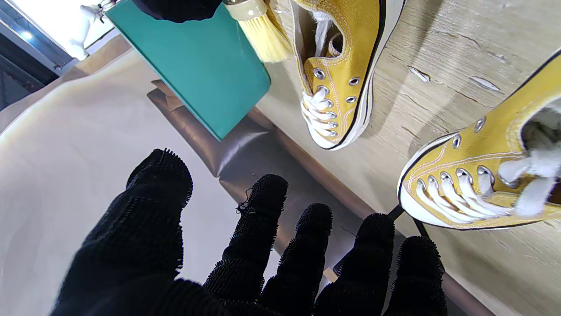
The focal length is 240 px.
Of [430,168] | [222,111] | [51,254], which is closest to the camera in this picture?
[430,168]

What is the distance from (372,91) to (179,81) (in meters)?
0.273

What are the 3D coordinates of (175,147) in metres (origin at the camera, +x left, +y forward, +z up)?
(0.292, 0.713, 0.061)

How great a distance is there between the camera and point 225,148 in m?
0.694

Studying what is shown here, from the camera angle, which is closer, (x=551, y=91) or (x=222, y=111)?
(x=551, y=91)

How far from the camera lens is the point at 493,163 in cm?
11.8

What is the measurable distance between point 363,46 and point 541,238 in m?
0.211

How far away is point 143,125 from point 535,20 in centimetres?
83.2

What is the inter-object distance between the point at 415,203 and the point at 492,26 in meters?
0.148

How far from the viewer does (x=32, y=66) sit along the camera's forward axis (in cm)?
270.8

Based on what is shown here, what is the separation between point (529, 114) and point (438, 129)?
122 millimetres

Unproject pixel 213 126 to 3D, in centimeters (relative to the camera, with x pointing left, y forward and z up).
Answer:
(10.6, 41.8, 7.2)

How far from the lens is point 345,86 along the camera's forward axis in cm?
18.9

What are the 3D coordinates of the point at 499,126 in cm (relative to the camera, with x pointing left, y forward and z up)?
(-10.4, 10.9, 1.9)

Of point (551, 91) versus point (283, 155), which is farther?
point (283, 155)

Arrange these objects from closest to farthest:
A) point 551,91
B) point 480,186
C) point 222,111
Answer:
point 551,91 → point 480,186 → point 222,111

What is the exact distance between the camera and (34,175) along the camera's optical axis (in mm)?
718

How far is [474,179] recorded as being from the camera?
0.138 meters

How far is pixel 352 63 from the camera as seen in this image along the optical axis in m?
0.164

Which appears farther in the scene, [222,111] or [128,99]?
[128,99]

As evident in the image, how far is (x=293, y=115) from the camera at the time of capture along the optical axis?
50.2 centimetres

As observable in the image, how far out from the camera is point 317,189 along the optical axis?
59.2cm

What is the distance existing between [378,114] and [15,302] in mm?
938
